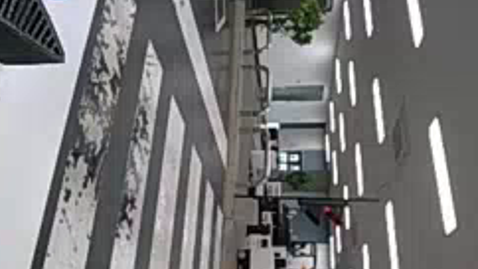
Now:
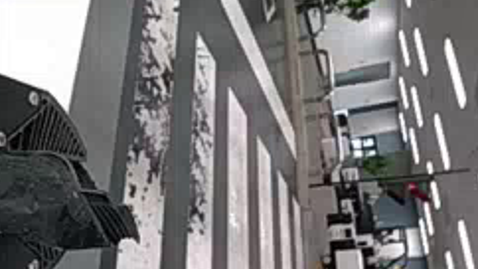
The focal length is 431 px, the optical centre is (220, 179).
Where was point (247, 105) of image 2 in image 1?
[187, 114]
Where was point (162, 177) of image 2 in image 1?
[98, 182]
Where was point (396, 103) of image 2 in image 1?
[323, 125]
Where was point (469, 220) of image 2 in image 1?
[372, 245]
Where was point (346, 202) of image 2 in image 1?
[266, 214]
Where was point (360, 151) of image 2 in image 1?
[285, 165]
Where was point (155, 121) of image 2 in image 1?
[97, 127]
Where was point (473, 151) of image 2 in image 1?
[384, 184]
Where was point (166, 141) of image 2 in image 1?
[106, 147]
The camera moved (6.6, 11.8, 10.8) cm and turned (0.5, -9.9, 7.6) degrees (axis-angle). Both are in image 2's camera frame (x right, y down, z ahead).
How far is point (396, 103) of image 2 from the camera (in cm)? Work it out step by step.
Same point in image 1: (323, 125)
Lens distortion: small
With the camera's turn undone = (323, 125) rotated by (-0.5, 9.9, -7.6) degrees = (397, 107)
Disparity in y = 107 - 103 = 4 px, too small to triangulate
Depth ≈ 1140.6 cm
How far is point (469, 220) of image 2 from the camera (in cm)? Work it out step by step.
Same point in image 1: (372, 245)
Lens distortion: small
With the camera's turn undone = (372, 245) rotated by (-0.5, 9.9, -7.6) degrees = (471, 227)
Disparity in y = 227 - 220 = 7 px, too small to triangulate
Depth ≈ 743.9 cm
